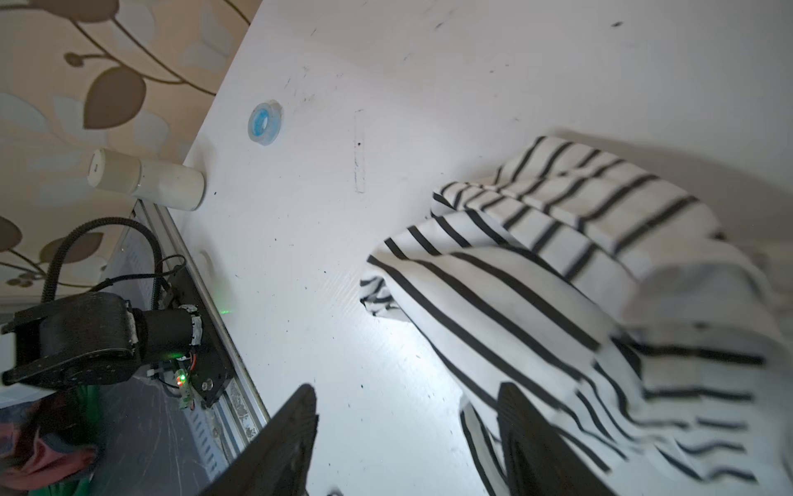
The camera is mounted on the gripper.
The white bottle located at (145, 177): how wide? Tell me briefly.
The width across the white bottle located at (145, 177) works out to 5.4 cm.

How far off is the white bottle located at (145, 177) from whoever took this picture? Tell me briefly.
The z-distance from the camera to the white bottle located at (145, 177) is 38.0 cm.

